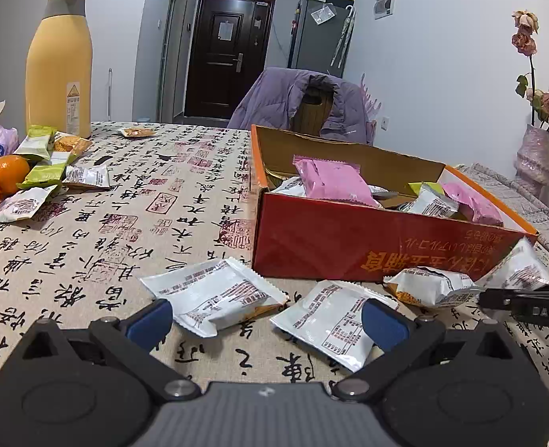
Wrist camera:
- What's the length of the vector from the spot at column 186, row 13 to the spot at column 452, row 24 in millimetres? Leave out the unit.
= 3647
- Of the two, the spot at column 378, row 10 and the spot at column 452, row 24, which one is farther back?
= spot at column 378, row 10
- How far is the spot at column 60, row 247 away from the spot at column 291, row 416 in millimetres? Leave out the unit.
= 242
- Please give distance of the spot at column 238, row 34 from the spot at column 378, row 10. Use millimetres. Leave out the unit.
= 2757
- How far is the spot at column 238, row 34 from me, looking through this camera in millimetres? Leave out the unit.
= 3947
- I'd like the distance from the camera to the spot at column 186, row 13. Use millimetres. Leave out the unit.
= 3293
